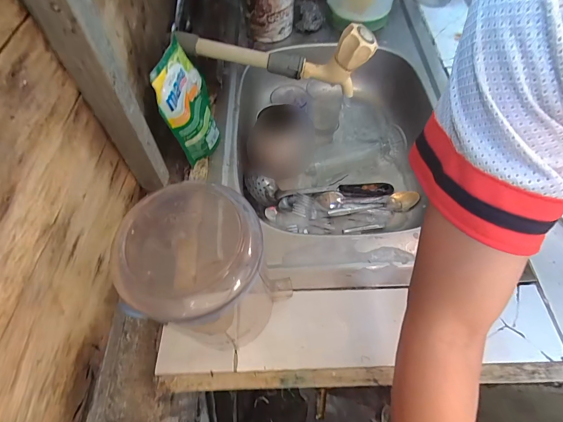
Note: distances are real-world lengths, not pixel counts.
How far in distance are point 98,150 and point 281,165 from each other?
42.5 centimetres

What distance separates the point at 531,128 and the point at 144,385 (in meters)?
0.45

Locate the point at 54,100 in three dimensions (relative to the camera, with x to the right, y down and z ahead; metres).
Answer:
(-0.182, -0.089, 0.235)

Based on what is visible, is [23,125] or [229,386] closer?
[23,125]

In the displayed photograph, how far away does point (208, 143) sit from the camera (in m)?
0.49

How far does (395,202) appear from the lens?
0.58 metres

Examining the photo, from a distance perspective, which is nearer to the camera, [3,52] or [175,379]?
[3,52]

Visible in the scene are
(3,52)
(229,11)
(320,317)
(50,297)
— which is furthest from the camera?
(229,11)

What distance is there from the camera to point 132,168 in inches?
14.54

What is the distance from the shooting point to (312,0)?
70.0 centimetres

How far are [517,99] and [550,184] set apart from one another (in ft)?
0.17

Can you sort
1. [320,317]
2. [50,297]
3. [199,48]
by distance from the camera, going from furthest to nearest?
[199,48]
[320,317]
[50,297]

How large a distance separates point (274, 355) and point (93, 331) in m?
0.21

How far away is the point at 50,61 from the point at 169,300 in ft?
0.69

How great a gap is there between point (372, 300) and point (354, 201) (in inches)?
9.27

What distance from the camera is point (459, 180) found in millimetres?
201

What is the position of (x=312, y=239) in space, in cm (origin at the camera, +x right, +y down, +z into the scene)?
(4.7, 4.3, 43.9)

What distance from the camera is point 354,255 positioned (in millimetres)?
425

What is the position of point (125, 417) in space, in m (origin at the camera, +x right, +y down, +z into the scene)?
(-0.182, 0.241, 0.341)

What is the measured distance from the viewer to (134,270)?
0.20 metres

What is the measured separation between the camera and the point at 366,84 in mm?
715

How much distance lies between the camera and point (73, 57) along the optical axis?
237 millimetres

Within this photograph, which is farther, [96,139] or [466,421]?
[96,139]
